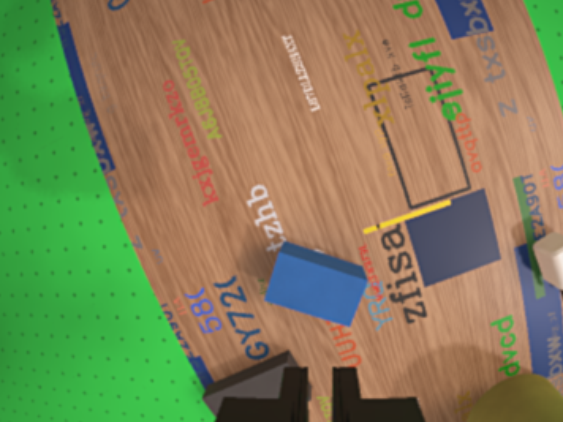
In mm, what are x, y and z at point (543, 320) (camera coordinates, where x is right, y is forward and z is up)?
(193, 237, -75)

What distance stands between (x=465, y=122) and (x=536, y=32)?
0.296 feet

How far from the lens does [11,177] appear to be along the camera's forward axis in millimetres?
262

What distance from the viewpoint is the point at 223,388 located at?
9.86 inches

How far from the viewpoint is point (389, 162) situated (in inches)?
9.25

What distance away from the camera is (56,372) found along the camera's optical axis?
0.284 meters

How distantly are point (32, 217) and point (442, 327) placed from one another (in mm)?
314

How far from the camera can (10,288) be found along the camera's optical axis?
277mm

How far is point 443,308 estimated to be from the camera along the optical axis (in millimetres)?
244

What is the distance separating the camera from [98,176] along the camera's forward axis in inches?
10.04

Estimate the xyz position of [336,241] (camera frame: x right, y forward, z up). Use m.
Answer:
(0.034, 0.245, -0.019)

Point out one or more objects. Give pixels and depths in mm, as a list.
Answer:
- plug (560, 263): 201 mm
- block (317, 283): 219 mm

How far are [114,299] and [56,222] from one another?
7.4 centimetres

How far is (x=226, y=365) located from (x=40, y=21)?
300 mm

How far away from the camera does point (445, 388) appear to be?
0.826 ft
